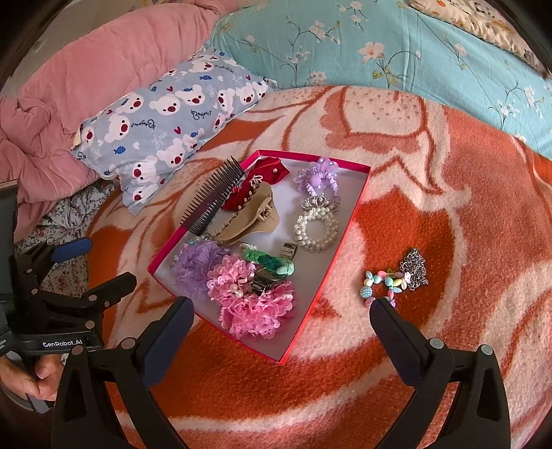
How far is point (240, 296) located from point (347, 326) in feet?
0.357

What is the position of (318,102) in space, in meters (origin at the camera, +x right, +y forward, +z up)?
(0.096, 0.453, 0.337)

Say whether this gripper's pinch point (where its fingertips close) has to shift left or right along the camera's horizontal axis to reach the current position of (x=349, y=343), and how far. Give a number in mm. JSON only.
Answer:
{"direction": "right", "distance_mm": 65}

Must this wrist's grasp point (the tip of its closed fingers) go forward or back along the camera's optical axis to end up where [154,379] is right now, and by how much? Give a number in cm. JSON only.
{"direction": "back", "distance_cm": 7.2}

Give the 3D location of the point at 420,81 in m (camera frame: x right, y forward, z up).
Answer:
(0.326, 0.312, 0.362)

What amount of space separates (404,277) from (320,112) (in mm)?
414

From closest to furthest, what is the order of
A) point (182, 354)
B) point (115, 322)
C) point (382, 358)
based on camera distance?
point (382, 358) < point (182, 354) < point (115, 322)

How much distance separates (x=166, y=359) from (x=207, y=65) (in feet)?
2.109

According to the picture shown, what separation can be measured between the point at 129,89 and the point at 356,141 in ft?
1.952

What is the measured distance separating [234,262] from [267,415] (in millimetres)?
160

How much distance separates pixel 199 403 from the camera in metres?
0.152

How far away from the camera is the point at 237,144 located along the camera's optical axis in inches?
18.08

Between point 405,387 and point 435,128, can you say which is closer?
point 405,387

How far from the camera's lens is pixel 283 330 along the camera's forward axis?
0.187m

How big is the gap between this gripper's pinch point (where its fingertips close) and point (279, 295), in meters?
0.071

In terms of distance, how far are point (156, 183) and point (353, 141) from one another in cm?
43.3

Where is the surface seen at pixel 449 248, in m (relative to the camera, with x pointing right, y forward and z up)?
(0.218, 0.210, -0.016)

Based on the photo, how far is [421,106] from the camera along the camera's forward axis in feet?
1.051

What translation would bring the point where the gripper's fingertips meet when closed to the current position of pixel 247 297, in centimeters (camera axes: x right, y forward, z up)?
(-3.2, 6.3, -2.0)

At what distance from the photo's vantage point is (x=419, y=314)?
0.176 metres

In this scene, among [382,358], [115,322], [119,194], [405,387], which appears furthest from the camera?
[119,194]

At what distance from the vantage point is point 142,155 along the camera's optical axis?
1.220 ft

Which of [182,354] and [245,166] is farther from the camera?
[245,166]

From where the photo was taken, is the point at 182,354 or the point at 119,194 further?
the point at 119,194

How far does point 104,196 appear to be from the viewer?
0.499 m

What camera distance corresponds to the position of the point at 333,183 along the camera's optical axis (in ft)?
0.944

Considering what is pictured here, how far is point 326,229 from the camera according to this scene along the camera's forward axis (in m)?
0.257
